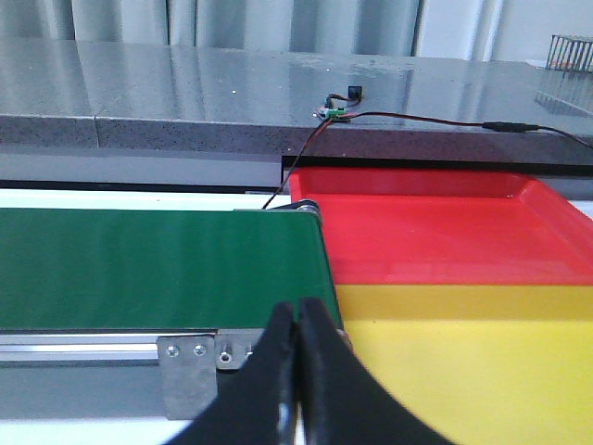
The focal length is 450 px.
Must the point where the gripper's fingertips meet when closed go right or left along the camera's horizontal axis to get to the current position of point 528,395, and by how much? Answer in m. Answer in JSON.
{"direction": "right", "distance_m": 0.159}

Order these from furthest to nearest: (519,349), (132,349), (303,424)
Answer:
(519,349) → (132,349) → (303,424)

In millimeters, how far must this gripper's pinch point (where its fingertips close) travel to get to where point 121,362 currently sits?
196

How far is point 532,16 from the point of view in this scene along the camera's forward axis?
3.634ft

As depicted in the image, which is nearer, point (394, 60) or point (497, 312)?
point (497, 312)

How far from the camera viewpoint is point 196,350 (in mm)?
268

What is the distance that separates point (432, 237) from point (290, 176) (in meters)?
0.190

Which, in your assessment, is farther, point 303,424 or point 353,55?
point 353,55

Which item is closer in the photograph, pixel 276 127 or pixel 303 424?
pixel 303 424

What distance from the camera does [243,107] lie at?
616 mm

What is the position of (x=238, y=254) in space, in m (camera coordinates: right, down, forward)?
(-0.046, 0.031, 0.340)

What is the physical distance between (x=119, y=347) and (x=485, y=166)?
503 millimetres

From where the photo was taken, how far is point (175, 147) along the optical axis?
1.830 ft

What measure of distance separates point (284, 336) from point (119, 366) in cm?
22.1

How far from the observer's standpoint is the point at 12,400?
283 mm

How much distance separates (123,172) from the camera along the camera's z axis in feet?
1.920

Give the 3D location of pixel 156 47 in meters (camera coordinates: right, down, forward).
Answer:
(-0.314, -0.361, 1.000)

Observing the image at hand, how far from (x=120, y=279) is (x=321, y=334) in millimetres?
248

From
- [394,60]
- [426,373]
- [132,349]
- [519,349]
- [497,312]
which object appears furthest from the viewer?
[394,60]

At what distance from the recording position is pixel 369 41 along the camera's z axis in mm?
1119

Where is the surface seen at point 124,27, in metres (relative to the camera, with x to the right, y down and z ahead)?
(-0.392, -0.416, 1.027)

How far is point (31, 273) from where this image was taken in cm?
30.8

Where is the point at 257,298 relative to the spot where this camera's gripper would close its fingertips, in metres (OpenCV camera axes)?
(-0.028, 0.024, 0.178)

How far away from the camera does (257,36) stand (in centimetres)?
108.8

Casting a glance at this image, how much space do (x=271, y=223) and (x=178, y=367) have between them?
0.147 meters

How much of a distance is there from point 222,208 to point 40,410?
1.023ft

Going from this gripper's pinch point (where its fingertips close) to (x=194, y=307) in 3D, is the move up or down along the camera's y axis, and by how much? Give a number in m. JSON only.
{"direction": "down", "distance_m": 0.027}
